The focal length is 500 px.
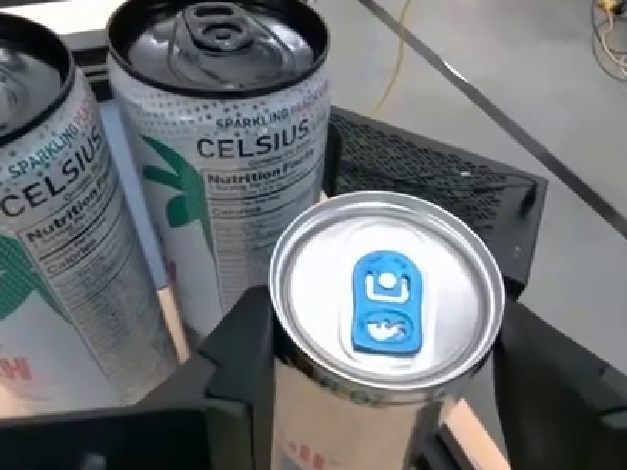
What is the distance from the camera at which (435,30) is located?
2.27m

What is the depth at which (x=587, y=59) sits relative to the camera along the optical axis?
2.20 meters

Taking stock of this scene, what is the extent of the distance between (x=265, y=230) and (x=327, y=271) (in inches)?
1.51

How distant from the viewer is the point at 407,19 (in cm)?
231.8

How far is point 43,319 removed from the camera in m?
0.13

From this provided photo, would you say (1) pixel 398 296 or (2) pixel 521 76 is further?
(2) pixel 521 76

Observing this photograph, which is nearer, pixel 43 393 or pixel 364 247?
pixel 364 247

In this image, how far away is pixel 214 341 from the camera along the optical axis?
84 mm

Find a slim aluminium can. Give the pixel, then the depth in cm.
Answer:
(382, 310), 10.2 cm

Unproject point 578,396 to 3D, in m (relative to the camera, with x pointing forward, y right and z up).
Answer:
(0.070, 0.039, -0.024)

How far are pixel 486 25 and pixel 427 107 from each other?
2.755 ft

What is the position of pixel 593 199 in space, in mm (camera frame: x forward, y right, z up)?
(1586, 930, 118)

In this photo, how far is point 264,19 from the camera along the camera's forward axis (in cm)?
13.3

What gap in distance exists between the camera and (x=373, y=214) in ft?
0.39

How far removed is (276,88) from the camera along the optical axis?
4.43 inches

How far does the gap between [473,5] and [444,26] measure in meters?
0.32

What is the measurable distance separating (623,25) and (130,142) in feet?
9.71

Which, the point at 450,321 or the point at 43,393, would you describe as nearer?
the point at 450,321
